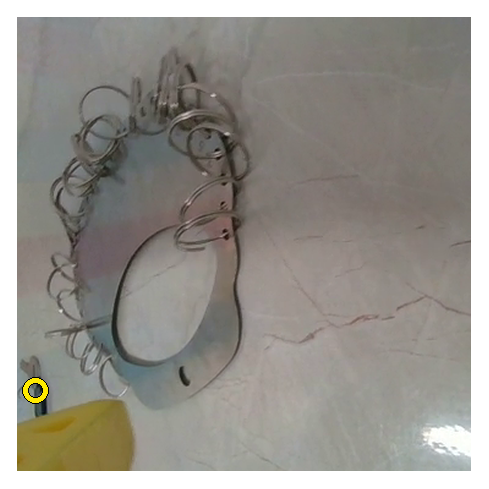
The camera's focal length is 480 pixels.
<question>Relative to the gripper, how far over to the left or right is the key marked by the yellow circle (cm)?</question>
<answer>Left 22.7 centimetres.</answer>
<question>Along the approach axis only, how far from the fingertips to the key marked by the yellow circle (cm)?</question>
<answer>22.0 centimetres.</answer>
